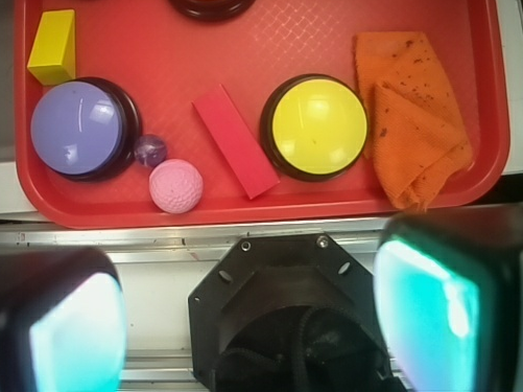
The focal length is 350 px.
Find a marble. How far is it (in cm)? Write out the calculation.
Position in the image: (149, 150)
Opposite edges: (136, 143), (165, 158)
Size in the image = sqrt((165 - 136)^2 + (158 - 143)^2) = 33 px
Actual size ≈ 2.4 cm
Depth = focal length * actual size / size in the image = 350 * 2.4 / 33 = 25.5 cm
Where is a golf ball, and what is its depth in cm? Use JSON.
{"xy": [175, 186], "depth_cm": 24.9}
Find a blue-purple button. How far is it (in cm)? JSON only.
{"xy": [78, 128], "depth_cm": 24.7}
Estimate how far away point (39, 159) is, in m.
0.275
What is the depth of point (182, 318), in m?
0.281
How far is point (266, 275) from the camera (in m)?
0.254
